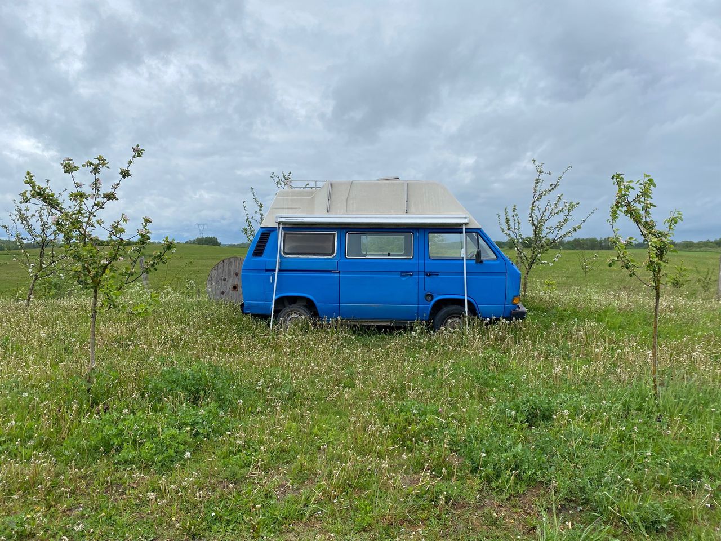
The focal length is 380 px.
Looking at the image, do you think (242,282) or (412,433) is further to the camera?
(242,282)

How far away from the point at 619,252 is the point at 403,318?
3891 mm

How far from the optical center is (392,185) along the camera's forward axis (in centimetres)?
804

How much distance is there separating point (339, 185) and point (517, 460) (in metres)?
6.30

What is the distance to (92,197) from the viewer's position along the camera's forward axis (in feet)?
15.3

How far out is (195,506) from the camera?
9.32 feet

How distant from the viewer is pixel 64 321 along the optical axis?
24.7ft

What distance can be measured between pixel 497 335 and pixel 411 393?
3.02 m

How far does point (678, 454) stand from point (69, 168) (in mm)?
7116

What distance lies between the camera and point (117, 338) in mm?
6535

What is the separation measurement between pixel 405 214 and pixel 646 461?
525cm

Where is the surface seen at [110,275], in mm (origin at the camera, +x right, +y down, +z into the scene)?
(-2883, 62, 4426)

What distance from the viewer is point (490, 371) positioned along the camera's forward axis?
537 centimetres

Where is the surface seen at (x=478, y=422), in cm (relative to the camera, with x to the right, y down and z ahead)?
(122, 157, 396)

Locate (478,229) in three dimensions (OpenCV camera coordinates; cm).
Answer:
(227, -80, 741)

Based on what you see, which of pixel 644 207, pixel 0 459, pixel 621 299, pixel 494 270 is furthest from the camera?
pixel 621 299

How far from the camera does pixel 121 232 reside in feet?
14.9

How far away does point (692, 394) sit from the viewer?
4457 mm

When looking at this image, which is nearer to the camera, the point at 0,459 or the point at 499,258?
the point at 0,459

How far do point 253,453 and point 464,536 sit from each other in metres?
1.84

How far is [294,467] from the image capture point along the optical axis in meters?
3.24

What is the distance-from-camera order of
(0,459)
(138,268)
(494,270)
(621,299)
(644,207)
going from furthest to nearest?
(621,299) > (494,270) > (138,268) > (644,207) > (0,459)

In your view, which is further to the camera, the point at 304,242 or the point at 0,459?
the point at 304,242
